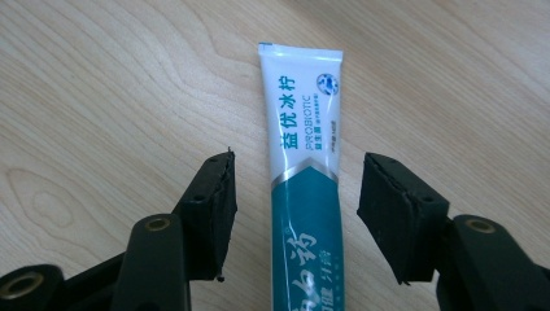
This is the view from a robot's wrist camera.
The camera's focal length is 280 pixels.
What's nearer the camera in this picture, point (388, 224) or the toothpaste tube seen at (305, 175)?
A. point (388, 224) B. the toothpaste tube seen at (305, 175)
A. point (388, 224)
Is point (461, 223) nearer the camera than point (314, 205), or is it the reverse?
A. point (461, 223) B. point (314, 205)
A. point (461, 223)
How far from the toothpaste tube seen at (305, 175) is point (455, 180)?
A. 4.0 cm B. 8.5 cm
B. 8.5 cm
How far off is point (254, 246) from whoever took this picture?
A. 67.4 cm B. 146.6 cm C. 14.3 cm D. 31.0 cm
C. 14.3 cm
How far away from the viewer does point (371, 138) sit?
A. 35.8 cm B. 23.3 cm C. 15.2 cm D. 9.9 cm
C. 15.2 cm
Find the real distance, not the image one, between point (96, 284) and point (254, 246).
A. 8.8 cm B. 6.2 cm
A. 8.8 cm
